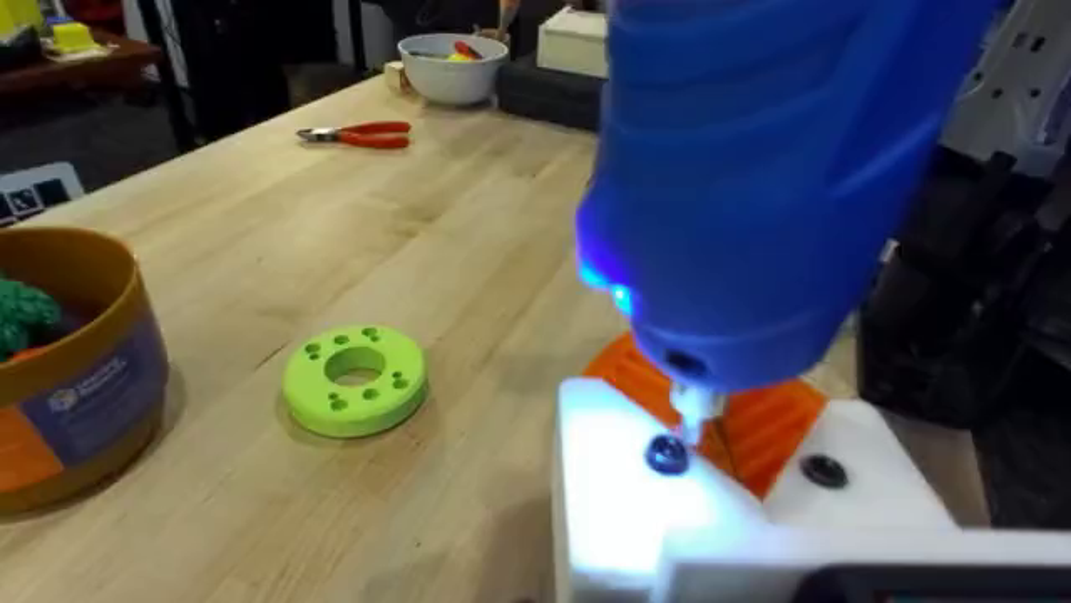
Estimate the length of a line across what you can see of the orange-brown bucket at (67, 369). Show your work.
Real size ≈ 14.5 cm
Edge pixels: (84, 230), (84, 489)
Apparent size = 489 − 230 = 259 px
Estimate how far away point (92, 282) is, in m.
0.364
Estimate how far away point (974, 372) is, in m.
0.399
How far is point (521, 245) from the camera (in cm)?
56.2
